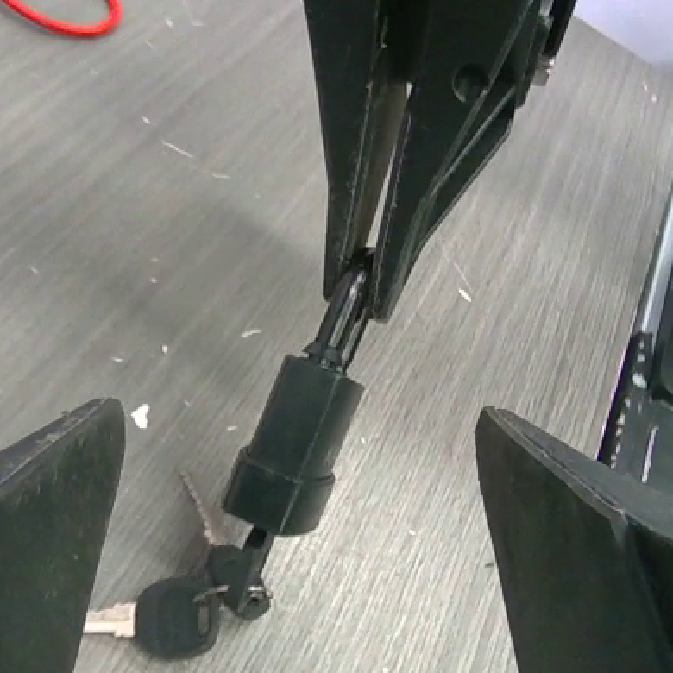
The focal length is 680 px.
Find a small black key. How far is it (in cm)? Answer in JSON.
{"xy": [178, 611], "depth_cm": 22.6}
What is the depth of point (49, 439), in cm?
11.5
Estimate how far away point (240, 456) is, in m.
0.189
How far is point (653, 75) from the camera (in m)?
0.560
